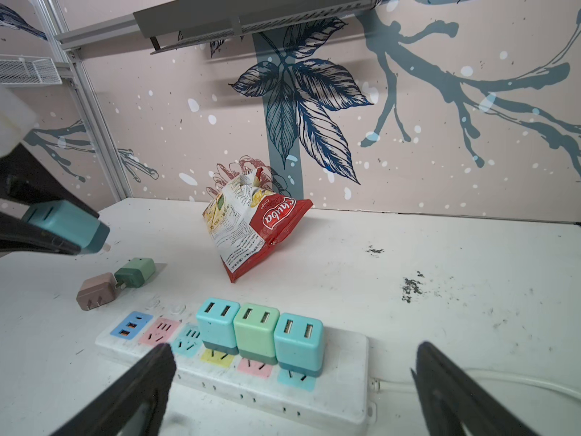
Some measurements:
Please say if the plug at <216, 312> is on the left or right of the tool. Left.
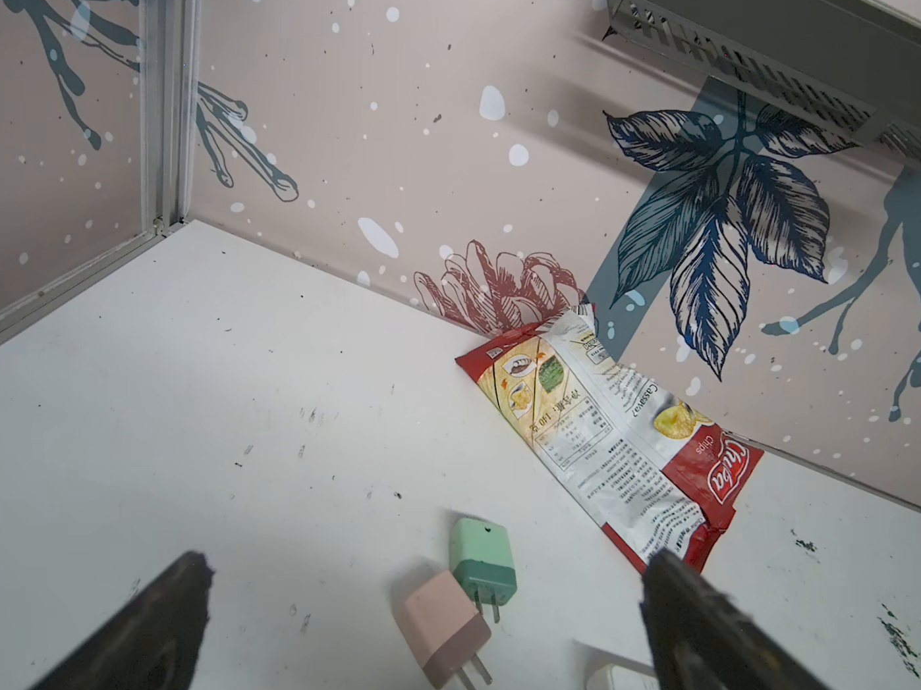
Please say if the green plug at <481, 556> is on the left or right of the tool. Right.
